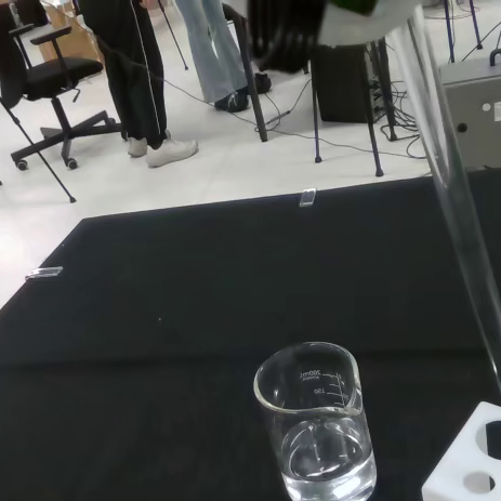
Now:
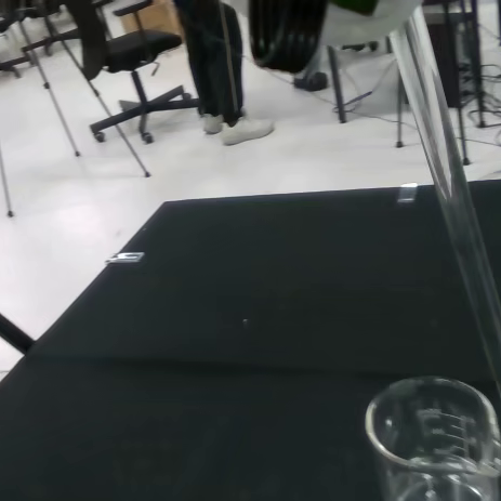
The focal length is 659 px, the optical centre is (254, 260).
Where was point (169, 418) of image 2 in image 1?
[88, 412]
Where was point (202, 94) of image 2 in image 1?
[125, 118]
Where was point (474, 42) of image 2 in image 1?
[382, 60]
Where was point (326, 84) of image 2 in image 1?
[246, 106]
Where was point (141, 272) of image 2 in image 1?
[59, 284]
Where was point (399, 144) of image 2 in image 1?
[318, 159]
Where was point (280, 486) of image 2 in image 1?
[190, 459]
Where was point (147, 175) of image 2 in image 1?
[72, 201]
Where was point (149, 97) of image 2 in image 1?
[72, 124]
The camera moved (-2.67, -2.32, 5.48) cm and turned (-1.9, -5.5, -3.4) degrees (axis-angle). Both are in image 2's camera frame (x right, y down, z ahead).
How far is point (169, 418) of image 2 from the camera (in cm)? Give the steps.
Same point in image 1: (88, 412)
Lens distortion: small
Without the rotation = (88, 412) rotated by (1.9, 5.5, 3.4) degrees = (147, 378)
Disparity in y = 378 − 418 = -40 px
Pixels from centre = 378 − 260 = 118 px
Depth = (focal length × move down − pixels from centre × move ahead) / disparity = (659 × (-2.32) − 118 × 5.48) / (-40) = (-1528.88 − 646.64) / (-40) = -2175.52 / (-40) = 54.4 cm
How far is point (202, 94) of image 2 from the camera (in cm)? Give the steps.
Same point in image 1: (125, 118)
Lens distortion: small
Without the rotation = (125, 118) rotated by (1.9, 5.5, 3.4) degrees = (198, 92)
Disparity in x = 198 − 202 = -4 px, too small to triangulate
Depth ≈ 327.2 cm
